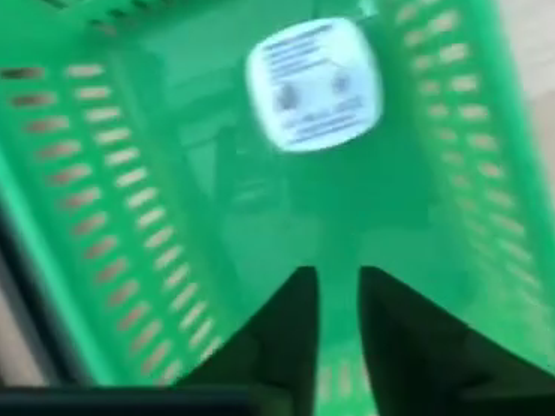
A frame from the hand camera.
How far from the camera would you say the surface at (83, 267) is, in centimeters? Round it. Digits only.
12
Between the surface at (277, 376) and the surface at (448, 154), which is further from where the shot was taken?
surface at (448, 154)
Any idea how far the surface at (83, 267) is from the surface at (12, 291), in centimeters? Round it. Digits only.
6
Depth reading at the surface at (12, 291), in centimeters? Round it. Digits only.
16
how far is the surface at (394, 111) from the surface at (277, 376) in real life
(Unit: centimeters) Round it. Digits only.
11
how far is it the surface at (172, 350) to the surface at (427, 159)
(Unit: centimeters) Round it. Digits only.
10
